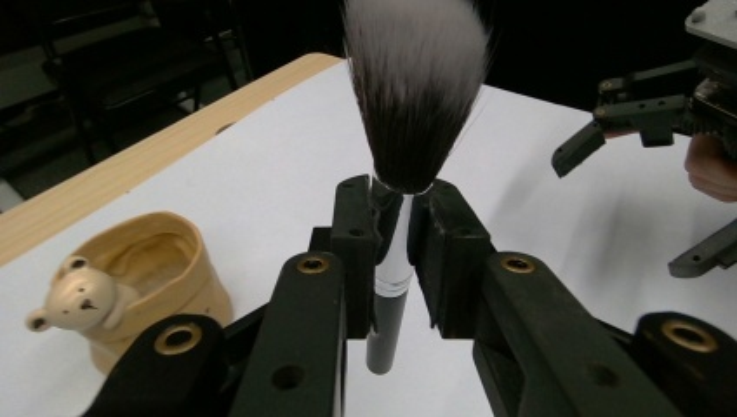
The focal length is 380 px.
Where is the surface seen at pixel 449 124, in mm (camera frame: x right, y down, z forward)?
(16, -17, 76)

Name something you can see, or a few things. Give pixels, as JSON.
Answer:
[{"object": "cup", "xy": [157, 278]}]

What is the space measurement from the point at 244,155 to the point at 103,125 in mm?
818

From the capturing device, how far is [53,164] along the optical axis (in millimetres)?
1402

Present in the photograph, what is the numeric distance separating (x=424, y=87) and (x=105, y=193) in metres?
0.42

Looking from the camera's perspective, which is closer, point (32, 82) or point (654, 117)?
point (654, 117)

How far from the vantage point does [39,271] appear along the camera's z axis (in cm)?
29.3

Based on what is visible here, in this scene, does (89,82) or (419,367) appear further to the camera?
(89,82)

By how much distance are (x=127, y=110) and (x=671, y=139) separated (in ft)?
3.69

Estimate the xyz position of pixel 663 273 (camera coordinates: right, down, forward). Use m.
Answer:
(0.230, 0.051, 0.293)

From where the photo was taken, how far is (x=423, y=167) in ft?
0.28

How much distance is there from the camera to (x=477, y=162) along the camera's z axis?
1.288ft

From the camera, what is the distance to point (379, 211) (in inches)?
3.73

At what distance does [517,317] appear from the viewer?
62 mm

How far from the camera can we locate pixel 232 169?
0.38 metres

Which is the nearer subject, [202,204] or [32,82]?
[202,204]

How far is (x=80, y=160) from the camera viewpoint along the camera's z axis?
1416mm

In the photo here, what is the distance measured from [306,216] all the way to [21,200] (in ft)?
4.61
